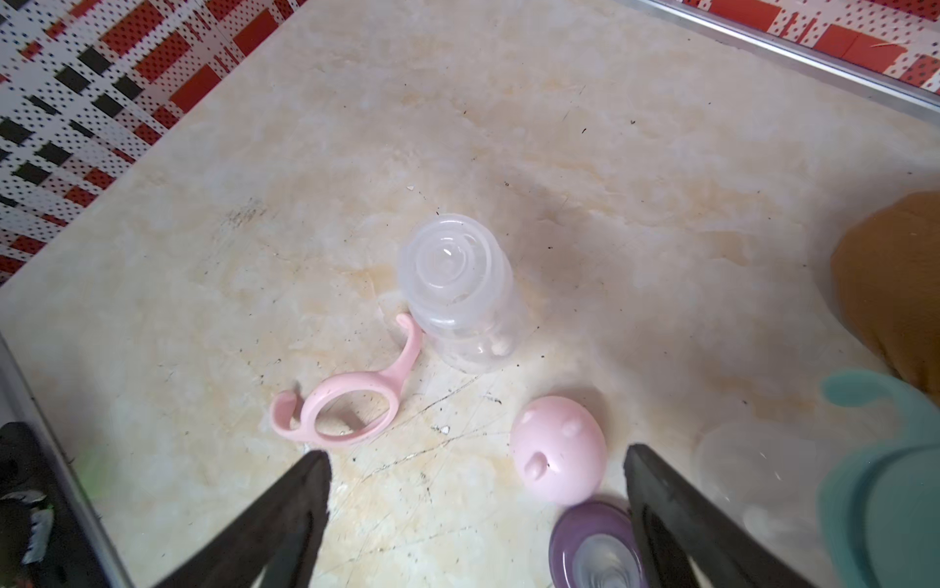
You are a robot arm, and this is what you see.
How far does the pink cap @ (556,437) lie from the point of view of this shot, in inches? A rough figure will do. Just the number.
8
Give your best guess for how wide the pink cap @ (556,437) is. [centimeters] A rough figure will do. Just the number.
6
